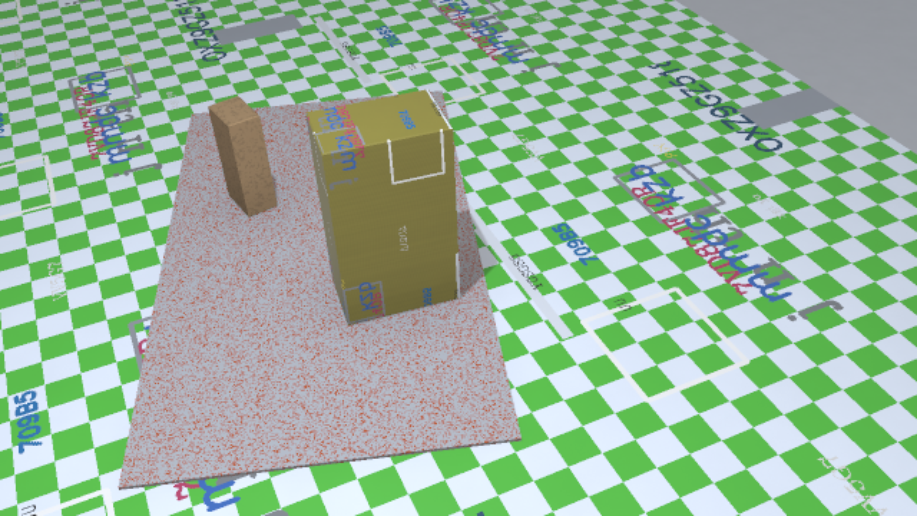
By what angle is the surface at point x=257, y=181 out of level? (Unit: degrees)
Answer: about 90°
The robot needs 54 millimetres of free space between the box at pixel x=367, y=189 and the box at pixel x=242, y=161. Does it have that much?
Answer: yes
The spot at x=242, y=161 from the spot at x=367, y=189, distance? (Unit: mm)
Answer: about 157 millimetres
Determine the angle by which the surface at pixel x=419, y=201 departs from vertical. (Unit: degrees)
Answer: about 0°
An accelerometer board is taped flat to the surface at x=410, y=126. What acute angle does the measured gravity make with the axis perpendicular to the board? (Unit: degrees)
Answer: about 0°
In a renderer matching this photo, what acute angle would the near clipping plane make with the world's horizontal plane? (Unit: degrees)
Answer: about 50°
